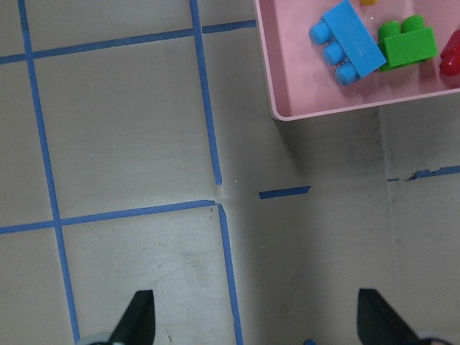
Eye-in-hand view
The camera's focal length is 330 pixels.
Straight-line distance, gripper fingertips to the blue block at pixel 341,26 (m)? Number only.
0.384
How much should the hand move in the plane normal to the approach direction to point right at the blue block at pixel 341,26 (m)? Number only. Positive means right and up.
(0.125, 0.214)
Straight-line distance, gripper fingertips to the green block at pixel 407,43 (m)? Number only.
0.410
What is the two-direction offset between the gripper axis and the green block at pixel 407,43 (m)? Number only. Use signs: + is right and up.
(0.212, 0.194)
